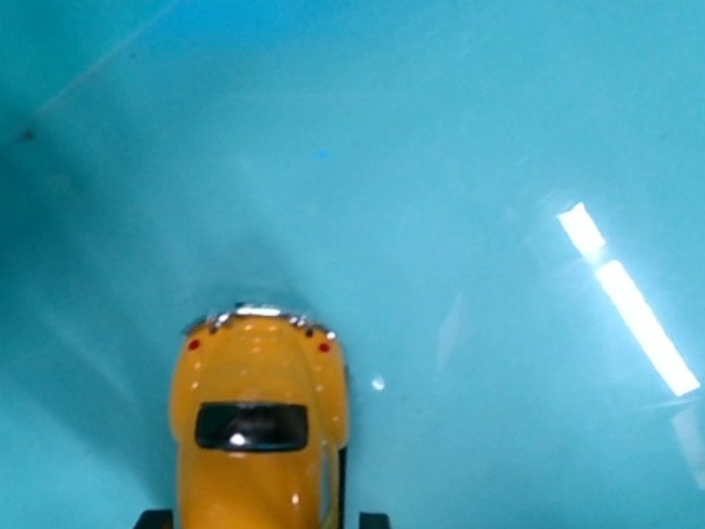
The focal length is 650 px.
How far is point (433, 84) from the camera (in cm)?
16.0
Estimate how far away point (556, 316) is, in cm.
17.4
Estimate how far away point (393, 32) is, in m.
0.157
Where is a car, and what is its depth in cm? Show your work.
Location: (255, 462)
Endpoints: (178, 487), (344, 487)
Size in the image = 344 - 178 = 166 px
Actual size ≈ 4.1 cm
Depth = focal length · actual size / size in the image = 650 · 4.1 / 166 = 16.1 cm
